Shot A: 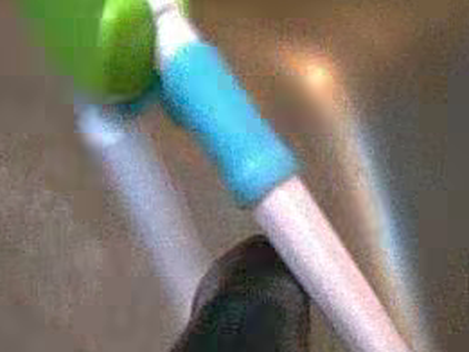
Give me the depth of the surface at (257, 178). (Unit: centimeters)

Around 8 cm.

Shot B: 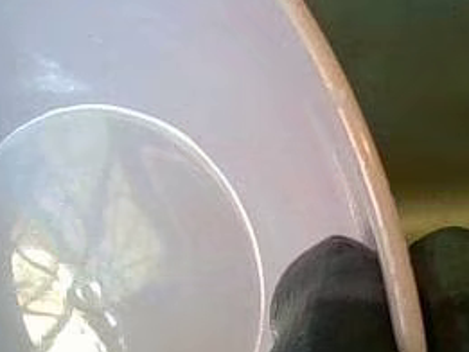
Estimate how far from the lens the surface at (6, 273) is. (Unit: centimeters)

Around 14 cm.

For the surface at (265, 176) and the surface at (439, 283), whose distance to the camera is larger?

The surface at (265, 176).

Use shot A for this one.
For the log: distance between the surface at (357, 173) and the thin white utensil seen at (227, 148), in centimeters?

Around 31 cm.

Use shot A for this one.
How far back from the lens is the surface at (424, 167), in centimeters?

Around 37 cm.

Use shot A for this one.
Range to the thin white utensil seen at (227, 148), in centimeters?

Around 8 cm.

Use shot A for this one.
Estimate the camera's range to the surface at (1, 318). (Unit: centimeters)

Around 26 cm.

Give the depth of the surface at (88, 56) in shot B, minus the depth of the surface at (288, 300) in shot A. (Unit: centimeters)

4 cm.

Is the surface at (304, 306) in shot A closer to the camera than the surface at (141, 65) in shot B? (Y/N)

Y.

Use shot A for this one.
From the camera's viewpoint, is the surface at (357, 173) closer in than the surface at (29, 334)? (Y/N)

N.

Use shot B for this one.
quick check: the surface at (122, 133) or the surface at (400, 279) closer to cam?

The surface at (400, 279).

